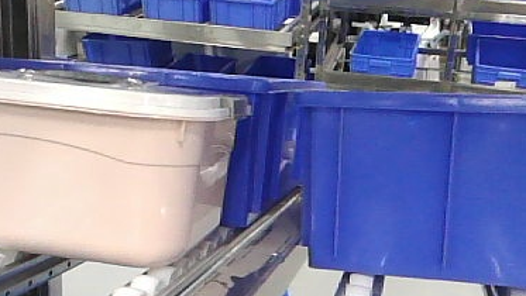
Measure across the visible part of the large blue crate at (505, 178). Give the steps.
Actual size ≈ 16.8 cm
Opposite edges: (502, 283), (508, 96)
Apparent size = √((508 − 502)² + (283 − 96)²) = 187 px
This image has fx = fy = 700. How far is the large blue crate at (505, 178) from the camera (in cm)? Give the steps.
Distance = focal length × actual size ÷ apparent size = 700 × 16.8 ÷ 187 = 62.9 cm
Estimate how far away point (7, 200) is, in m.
0.591
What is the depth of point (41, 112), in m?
0.560
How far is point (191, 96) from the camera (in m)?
0.549
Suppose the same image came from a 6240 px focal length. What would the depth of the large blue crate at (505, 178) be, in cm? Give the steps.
Distance = focal length × actual size ÷ apparent size = 6240 × 16.8 ÷ 187 = 560.6 cm
